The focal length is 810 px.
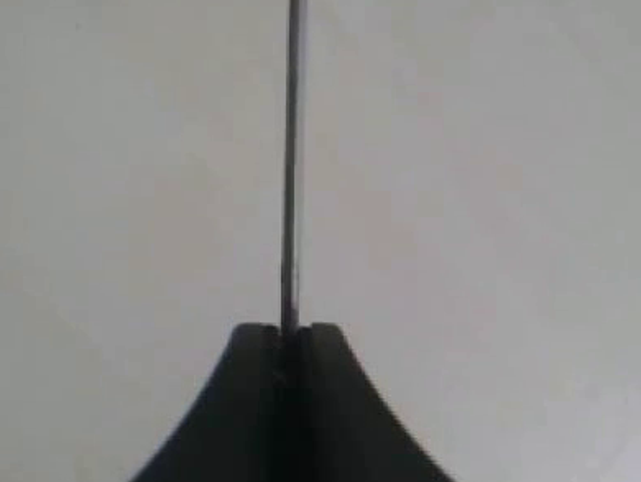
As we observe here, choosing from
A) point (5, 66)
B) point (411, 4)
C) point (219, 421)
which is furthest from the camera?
point (411, 4)

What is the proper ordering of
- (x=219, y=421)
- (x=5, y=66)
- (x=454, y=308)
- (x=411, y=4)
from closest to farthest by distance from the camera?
(x=219, y=421) < (x=5, y=66) < (x=411, y=4) < (x=454, y=308)

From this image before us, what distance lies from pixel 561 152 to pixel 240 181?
0.347 ft

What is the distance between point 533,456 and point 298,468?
197 millimetres

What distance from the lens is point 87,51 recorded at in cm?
23.2

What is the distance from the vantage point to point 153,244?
246mm

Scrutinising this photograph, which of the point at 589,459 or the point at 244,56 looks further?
the point at 589,459

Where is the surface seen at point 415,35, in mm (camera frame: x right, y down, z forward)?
(30, -65, 251)

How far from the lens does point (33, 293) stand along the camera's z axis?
242mm

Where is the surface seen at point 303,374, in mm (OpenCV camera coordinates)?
(-2, 16, 102)

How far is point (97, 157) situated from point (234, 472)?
0.175 meters

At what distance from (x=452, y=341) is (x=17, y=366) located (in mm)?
136

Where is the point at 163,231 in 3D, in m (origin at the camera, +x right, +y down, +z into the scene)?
(-0.048, -0.003, 0.246)

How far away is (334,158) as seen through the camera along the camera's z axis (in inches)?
9.96

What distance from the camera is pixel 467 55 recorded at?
25.6 centimetres

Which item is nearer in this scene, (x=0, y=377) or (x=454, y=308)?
(x=0, y=377)

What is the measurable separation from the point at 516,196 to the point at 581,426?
0.082m

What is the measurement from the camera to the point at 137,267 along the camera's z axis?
24.6cm

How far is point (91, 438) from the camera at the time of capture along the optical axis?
0.253 meters

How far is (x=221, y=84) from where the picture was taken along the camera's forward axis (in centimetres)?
24.2

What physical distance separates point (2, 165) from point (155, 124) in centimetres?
4.6

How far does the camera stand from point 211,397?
0.095 metres

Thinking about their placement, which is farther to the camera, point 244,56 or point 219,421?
point 244,56
